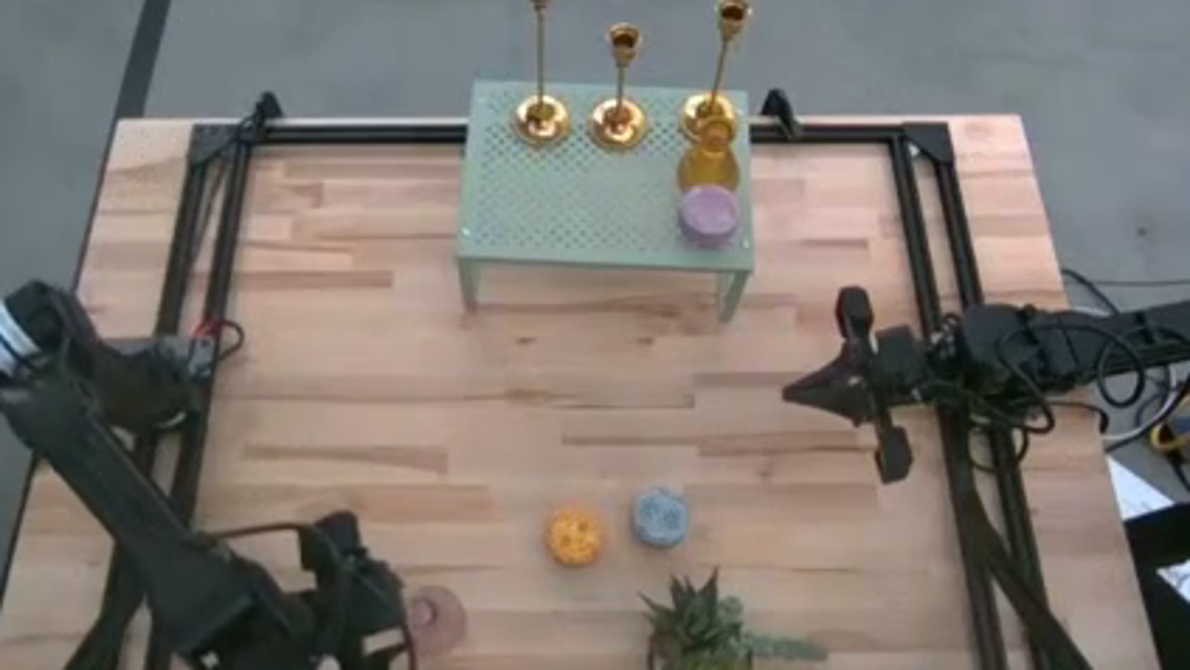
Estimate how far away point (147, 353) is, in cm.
91.4
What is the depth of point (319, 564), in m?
0.822
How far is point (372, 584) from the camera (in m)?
0.754
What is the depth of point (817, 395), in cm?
87.7
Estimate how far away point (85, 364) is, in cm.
66.6
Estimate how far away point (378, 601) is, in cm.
74.7
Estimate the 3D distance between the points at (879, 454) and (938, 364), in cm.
10.5
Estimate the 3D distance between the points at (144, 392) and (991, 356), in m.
0.797
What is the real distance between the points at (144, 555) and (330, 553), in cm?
19.9
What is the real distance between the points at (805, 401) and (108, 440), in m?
0.618
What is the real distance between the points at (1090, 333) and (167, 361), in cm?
91.7
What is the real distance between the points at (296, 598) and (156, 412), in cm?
28.8
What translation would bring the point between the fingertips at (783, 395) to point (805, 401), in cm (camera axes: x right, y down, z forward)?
2.0, 0.4, -1.0
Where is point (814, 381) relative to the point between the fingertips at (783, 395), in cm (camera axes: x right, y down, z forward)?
2.8, -1.5, -1.0
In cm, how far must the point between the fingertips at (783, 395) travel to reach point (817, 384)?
3.5
